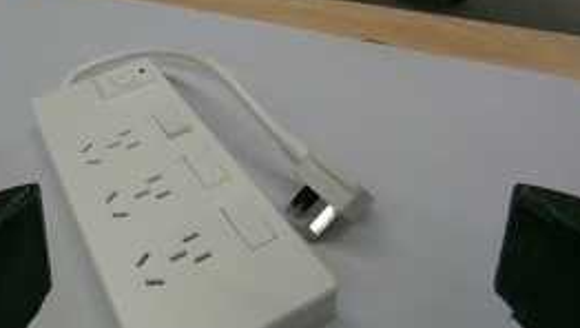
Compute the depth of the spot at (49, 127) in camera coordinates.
Depth: 0.273 meters.

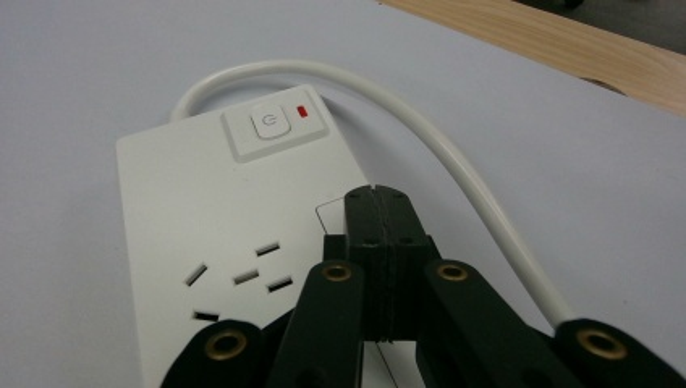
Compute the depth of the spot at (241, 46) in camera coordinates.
Depth: 0.210 meters.

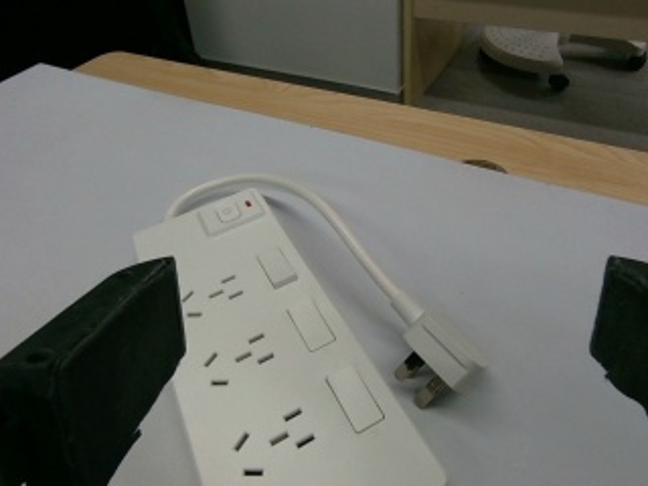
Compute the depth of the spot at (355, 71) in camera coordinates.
Depth: 1.538 meters.

